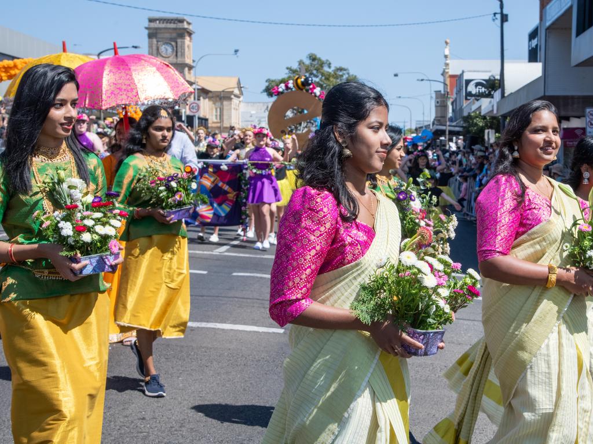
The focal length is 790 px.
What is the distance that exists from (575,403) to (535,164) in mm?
1170

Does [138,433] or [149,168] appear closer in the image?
[138,433]

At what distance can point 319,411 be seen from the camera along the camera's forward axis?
2.78m

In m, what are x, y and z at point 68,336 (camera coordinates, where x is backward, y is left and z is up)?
(-3.47, 1.00, -0.50)

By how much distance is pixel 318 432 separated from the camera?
2.78m

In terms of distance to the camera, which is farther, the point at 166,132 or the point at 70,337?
the point at 166,132

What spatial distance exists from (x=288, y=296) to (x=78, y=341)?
1.24 metres

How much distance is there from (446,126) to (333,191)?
201 feet

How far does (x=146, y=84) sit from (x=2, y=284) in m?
3.87

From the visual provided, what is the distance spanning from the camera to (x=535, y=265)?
3676 millimetres

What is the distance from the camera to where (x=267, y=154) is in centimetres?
1487

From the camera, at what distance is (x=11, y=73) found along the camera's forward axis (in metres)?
7.75

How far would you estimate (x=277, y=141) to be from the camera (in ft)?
63.5

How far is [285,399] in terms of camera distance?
2971mm

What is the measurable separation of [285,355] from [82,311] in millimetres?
3548

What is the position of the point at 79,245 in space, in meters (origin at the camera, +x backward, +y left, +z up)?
(-3.37, 0.93, -0.10)

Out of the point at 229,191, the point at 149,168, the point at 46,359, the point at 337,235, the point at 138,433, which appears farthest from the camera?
the point at 229,191

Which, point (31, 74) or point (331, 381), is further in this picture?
point (31, 74)

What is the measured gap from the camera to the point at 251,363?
664 centimetres

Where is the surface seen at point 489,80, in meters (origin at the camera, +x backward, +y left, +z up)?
(-69.50, -16.93, 12.45)

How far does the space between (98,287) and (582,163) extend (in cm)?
308

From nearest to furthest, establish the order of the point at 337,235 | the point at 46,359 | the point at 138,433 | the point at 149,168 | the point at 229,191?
the point at 337,235 < the point at 46,359 < the point at 138,433 < the point at 149,168 < the point at 229,191

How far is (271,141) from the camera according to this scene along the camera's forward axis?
19.6 m
